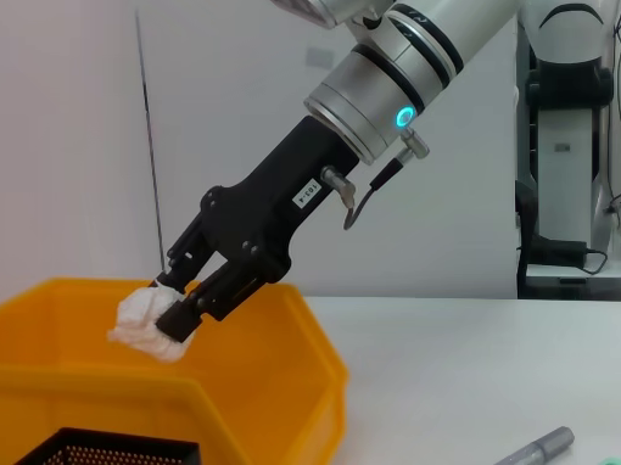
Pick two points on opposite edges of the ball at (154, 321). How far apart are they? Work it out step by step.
True span ~ 4.0 cm
Endpoints: (142, 352), (168, 288)
Span in the image = sqrt((168 - 142)**2 + (352 - 288)**2) = 69 px
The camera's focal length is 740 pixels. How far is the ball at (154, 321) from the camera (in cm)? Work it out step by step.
Distance from the camera = focal length * true span / span in the image = 740 * 4.0 / 69 = 42.9 cm
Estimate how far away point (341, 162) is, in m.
0.458
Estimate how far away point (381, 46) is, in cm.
45.0
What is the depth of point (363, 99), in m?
0.446
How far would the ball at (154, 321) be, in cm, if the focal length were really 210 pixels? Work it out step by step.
Distance from the camera = focal length * true span / span in the image = 210 * 4.0 / 69 = 12.2 cm
